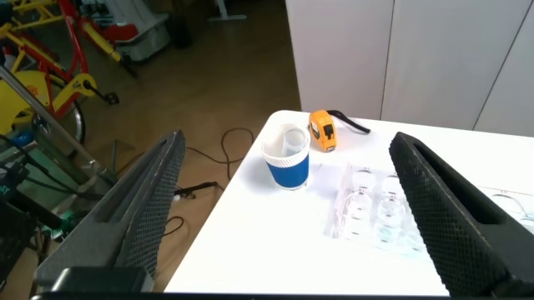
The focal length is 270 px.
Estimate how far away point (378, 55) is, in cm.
112.8
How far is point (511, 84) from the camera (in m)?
0.974
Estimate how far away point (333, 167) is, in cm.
45.6
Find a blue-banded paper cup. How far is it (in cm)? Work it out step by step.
Location: (286, 141)
Opposite edges: (286, 124), (286, 188)
Size in pixels = 188 - 124 = 64 px
True size ≈ 10.3 cm
Distance from the camera = focal length × true size / size in pixels = 270 × 10.3 / 64 = 43.5 cm
